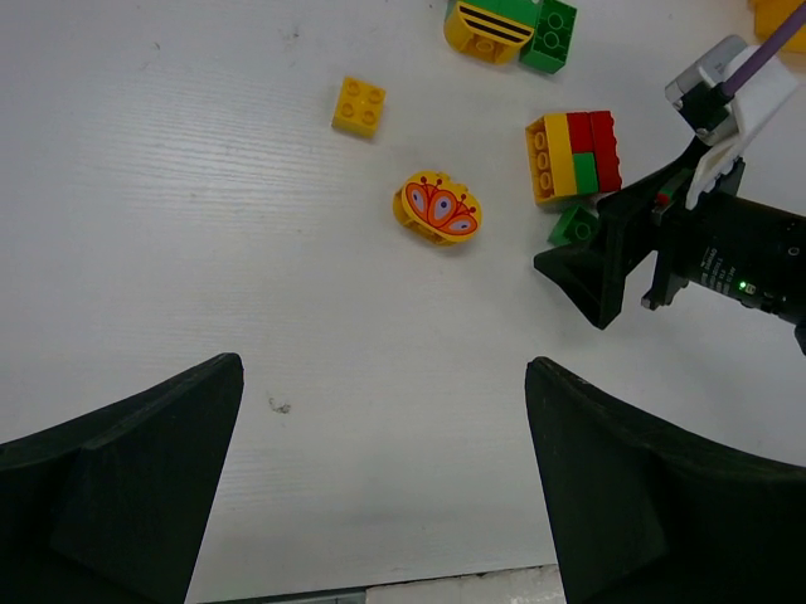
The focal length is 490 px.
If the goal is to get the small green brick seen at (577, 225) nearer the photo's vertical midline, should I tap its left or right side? right
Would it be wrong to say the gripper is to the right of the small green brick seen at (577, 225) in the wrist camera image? yes
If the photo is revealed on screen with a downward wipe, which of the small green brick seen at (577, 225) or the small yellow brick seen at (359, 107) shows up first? the small yellow brick
